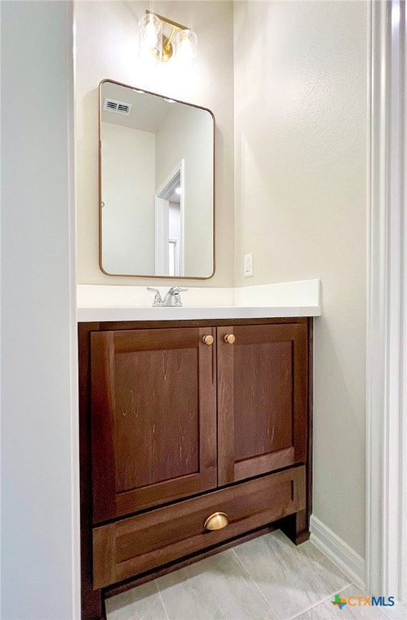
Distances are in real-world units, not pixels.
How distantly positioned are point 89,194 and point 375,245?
1.18 m

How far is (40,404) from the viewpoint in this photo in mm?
465

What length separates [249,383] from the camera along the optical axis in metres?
1.01

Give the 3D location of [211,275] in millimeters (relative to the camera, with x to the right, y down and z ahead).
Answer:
(46, -187, 1629)

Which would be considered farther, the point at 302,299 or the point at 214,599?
the point at 302,299

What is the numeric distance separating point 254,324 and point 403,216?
1.80 ft

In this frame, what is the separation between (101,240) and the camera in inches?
54.1

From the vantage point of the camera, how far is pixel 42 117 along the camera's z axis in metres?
0.46

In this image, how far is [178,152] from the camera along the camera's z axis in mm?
1534

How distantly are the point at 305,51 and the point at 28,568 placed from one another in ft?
5.63

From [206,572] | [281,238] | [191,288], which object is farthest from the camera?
[191,288]

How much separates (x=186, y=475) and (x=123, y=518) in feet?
0.67

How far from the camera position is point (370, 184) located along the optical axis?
0.91 metres

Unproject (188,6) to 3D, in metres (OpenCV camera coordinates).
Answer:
(-0.08, -1.57, 1.54)

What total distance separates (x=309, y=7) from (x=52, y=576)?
1.84m

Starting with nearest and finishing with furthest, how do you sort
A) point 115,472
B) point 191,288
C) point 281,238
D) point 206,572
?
point 115,472 → point 206,572 → point 281,238 → point 191,288

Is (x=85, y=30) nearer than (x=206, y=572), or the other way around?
(x=206, y=572)

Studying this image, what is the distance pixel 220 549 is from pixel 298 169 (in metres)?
1.47

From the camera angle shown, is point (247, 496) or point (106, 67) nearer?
point (247, 496)

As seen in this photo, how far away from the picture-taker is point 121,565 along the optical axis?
831mm

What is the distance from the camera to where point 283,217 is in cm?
131

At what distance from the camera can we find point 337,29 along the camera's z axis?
40.7 inches

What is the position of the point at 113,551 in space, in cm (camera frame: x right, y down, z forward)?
(-25, 66, 82)
